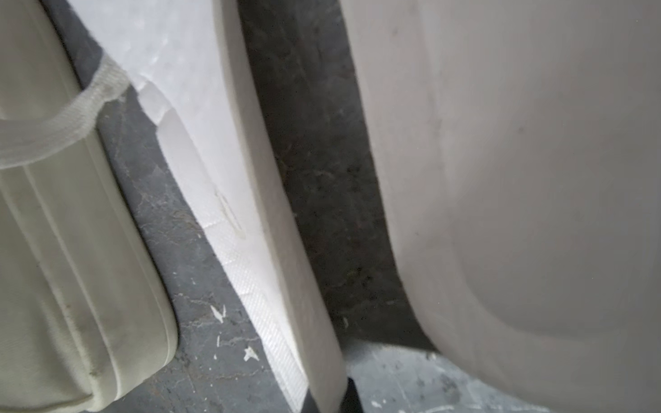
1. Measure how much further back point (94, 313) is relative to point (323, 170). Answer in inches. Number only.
1.9
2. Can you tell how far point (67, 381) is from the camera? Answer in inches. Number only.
5.4
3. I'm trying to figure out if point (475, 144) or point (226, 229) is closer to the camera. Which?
point (475, 144)
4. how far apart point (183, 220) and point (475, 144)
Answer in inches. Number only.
5.0
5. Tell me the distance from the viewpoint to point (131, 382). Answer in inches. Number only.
6.3
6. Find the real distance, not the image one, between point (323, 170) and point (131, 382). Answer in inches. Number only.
6.1
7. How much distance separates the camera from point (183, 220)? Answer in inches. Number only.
5.6
